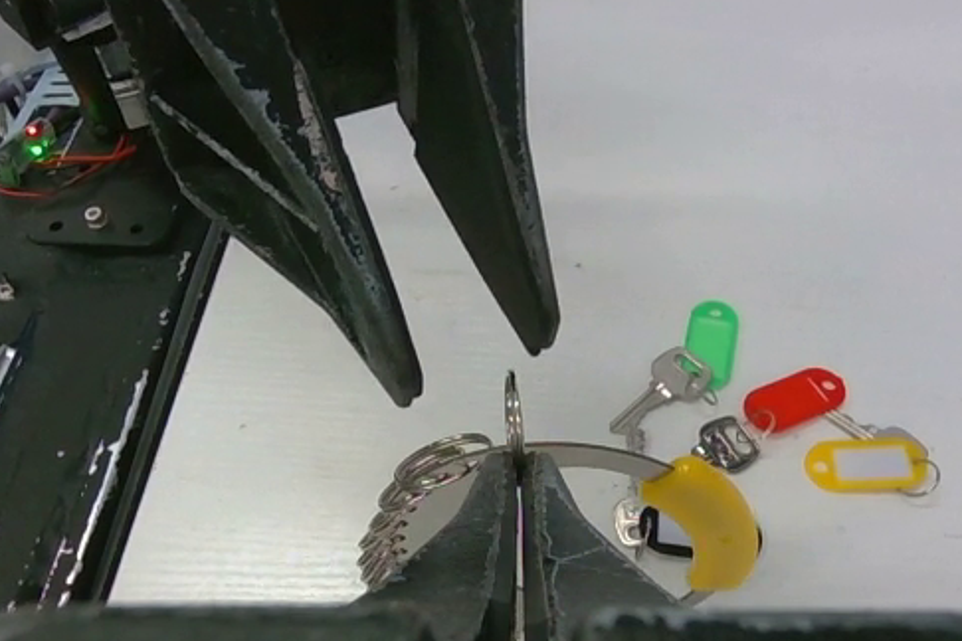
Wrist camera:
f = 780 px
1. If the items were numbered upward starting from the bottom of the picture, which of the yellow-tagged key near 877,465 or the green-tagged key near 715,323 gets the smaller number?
the yellow-tagged key
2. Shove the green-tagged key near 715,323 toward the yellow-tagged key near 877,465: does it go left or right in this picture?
right
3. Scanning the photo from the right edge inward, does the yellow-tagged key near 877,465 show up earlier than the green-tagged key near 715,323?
yes
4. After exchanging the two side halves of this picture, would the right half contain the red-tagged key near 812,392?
no
